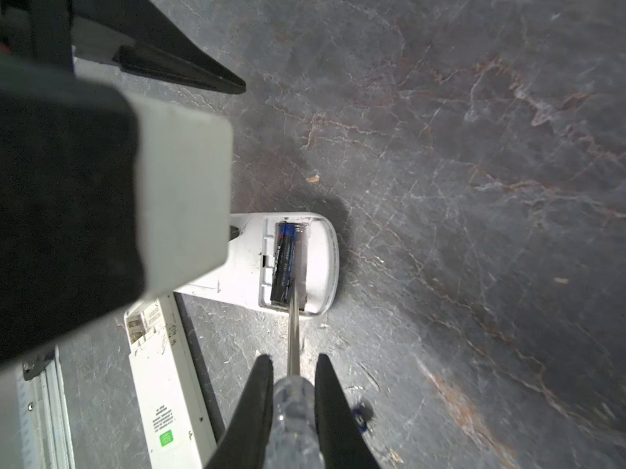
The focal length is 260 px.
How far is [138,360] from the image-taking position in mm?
202

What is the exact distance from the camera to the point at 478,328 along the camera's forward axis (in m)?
0.123

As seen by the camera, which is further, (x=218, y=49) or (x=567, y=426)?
(x=218, y=49)

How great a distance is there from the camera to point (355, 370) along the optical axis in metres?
0.145

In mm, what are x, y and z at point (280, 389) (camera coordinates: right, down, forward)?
(-10, 43, 79)

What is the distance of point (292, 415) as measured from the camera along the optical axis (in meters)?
0.070

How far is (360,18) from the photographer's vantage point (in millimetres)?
155

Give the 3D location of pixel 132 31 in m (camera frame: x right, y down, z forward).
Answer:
(-0.066, -0.070, 0.088)

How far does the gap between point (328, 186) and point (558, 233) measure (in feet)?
0.339

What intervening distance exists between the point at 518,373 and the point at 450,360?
24 millimetres

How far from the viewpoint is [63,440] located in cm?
27.8

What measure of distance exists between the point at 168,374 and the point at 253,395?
154mm

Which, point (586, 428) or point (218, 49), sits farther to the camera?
point (218, 49)

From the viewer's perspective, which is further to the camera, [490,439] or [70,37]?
[490,439]

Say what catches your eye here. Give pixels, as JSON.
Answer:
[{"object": "clear-handled screwdriver", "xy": [292, 405]}]

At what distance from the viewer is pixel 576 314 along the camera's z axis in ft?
0.361

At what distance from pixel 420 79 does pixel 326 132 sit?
5.5 cm

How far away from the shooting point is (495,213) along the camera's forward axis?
122mm
